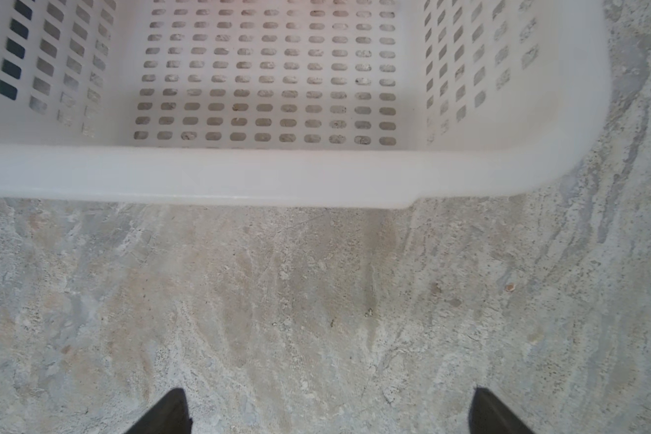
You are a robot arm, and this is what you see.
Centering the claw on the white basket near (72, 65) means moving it 14.7 centimetres to the left and 7.5 centimetres up.
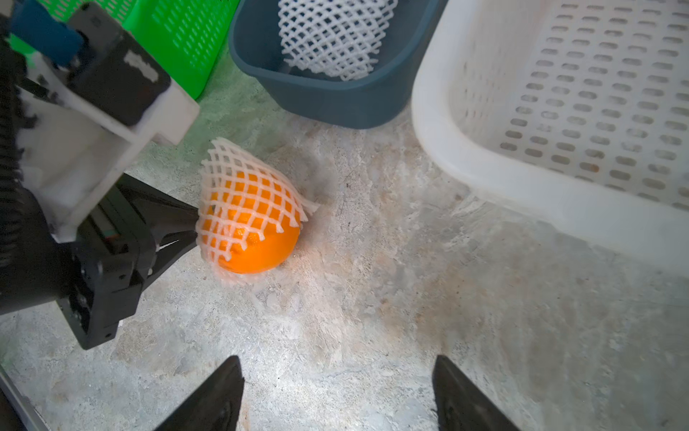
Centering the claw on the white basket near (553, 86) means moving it 15.8 centimetres to the right and 9.5 centimetres up.
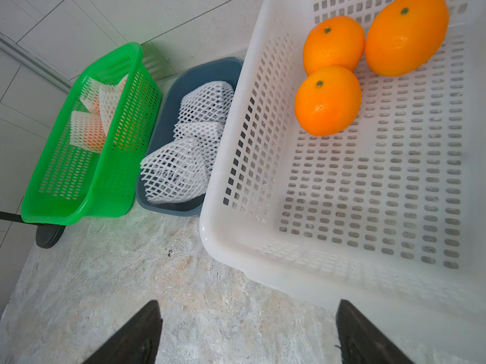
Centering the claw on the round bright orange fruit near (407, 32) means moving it 16.5 centimetres to the right and 13.2 centimetres up.
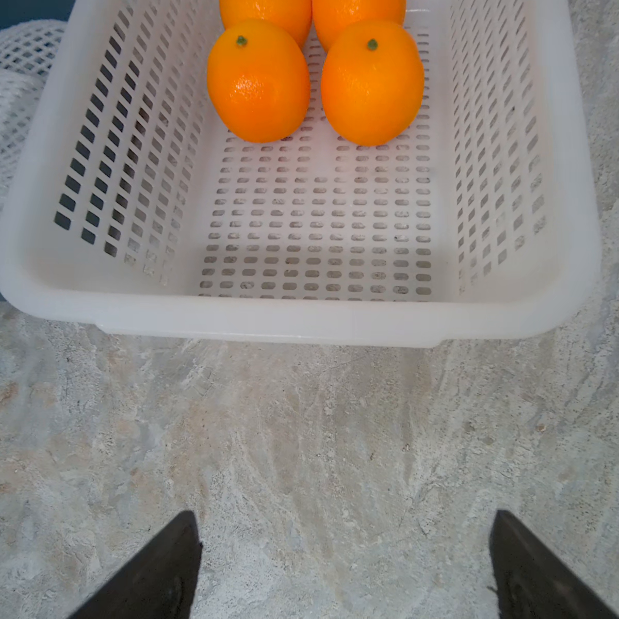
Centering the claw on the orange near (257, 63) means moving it 5.9 centimetres to the left and 13.3 centimetres up.
